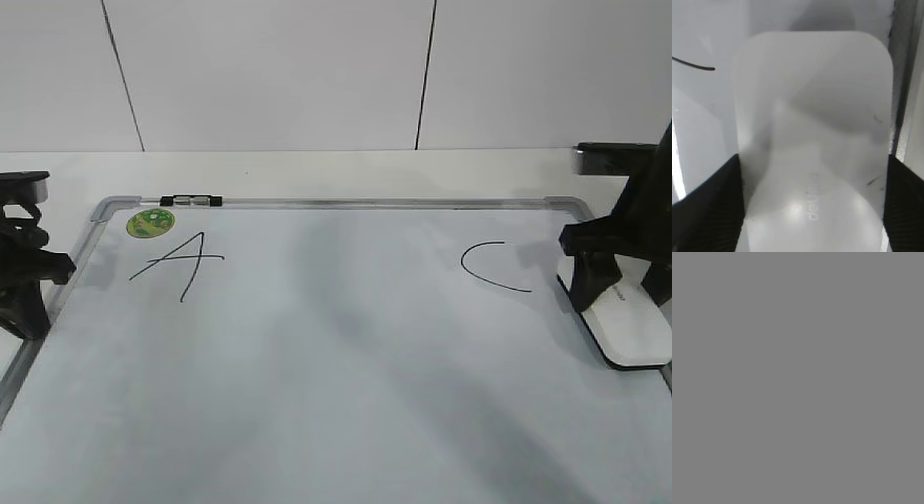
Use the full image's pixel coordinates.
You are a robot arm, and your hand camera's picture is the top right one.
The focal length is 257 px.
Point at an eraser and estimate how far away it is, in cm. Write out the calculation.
Position in the image: (814, 116)
Edge pixels: (738, 141), (889, 141)
Size in pixels = 889 − 738 = 151 px
Physical size ≈ 6.0 cm
Distance = focal length × physical size / size in pixels = 257 × 6.0 / 151 = 10.2 cm
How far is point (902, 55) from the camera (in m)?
0.133
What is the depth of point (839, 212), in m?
0.108
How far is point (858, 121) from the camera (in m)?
0.100
